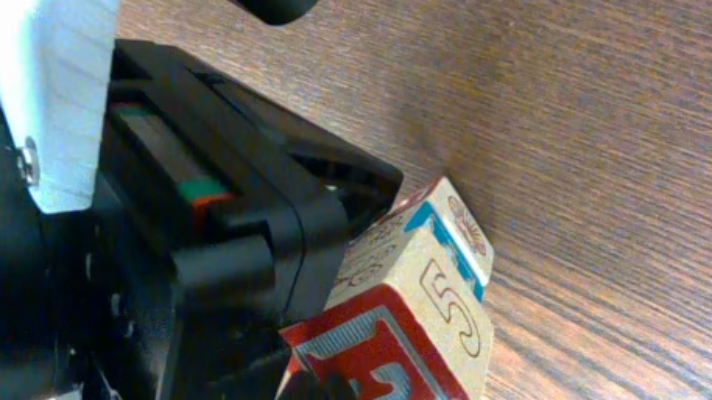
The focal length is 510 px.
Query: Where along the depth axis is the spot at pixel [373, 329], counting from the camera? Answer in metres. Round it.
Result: Looks like 0.10 metres.
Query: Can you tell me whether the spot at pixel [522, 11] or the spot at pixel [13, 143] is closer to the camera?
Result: It's the spot at pixel [13, 143].
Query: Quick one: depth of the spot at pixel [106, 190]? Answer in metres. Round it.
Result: That's 0.07 metres.
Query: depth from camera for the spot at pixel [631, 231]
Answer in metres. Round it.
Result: Maybe 0.16 metres.
